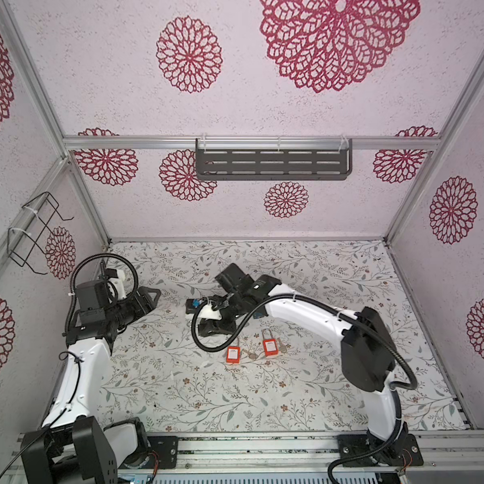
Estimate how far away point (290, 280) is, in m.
1.116
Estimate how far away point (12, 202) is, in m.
0.752
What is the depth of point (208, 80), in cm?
82.3
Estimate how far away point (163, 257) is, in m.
1.183
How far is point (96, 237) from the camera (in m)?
1.224
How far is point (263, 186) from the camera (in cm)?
109.8
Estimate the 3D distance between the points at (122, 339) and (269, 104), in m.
0.842
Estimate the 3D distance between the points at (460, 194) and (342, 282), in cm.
44.5
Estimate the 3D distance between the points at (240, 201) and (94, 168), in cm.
52.1
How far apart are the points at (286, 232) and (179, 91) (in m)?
0.668
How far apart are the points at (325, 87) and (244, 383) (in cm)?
87.1
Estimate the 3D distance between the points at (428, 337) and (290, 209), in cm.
66.0
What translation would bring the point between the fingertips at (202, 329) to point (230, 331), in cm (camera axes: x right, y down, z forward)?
7.9, -1.1, -7.6
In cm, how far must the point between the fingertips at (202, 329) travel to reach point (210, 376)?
15.8
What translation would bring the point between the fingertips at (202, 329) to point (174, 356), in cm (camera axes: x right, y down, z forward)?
-9.4, 10.1, 8.8
